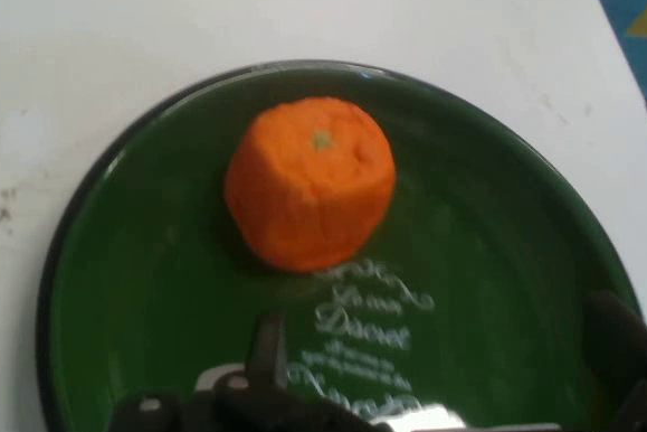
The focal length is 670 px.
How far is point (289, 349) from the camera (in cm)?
25.5
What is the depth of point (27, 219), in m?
0.258
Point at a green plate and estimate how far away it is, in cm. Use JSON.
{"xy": [450, 324], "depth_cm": 27.9}
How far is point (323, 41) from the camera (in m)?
0.347
